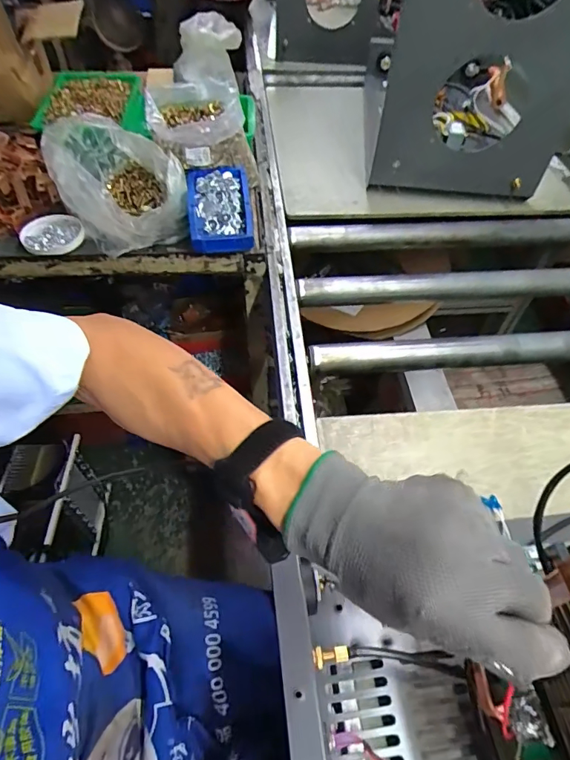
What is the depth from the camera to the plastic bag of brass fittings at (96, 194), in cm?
73.6
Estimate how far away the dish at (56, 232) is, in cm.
74.0
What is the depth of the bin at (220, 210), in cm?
75.0
